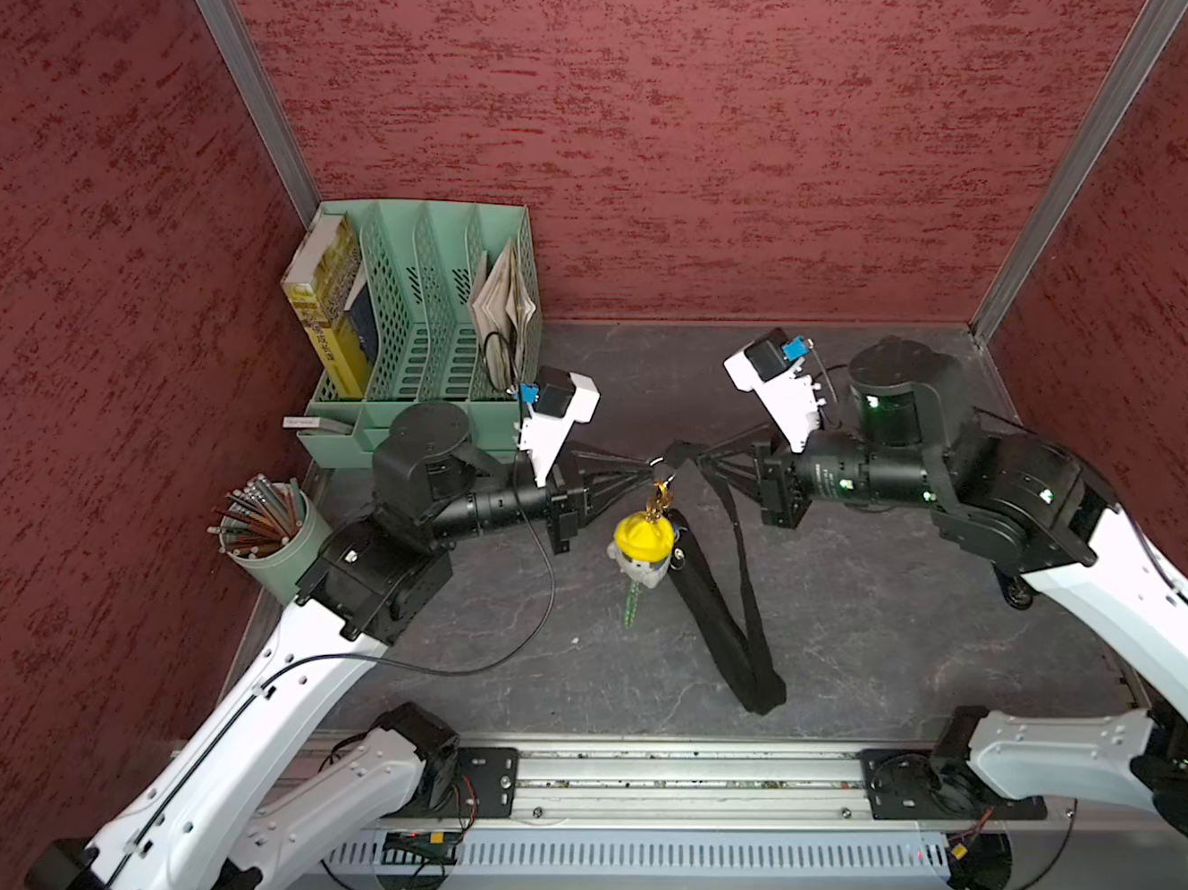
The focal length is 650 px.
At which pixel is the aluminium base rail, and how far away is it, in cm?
(403, 785), 61.7 cm
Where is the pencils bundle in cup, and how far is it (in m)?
(258, 516), 0.827 m
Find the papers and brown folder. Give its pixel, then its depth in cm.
(502, 307), 94.1 cm
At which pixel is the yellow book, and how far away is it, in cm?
(320, 277), 93.4 cm
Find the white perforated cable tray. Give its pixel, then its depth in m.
(915, 851), 0.725 m
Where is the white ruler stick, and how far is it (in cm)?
(295, 422), 86.7 cm
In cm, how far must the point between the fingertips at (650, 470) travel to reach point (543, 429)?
11.9
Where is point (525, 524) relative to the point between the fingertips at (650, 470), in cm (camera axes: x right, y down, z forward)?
-10.5, 3.9, -4.6
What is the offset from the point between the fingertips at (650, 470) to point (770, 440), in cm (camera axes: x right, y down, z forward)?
9.5, -3.4, -7.5
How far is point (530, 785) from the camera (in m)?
0.768
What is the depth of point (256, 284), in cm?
93.3
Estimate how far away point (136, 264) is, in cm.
71.1
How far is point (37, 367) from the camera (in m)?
0.595
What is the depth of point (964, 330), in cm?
125.6
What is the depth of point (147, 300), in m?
0.727
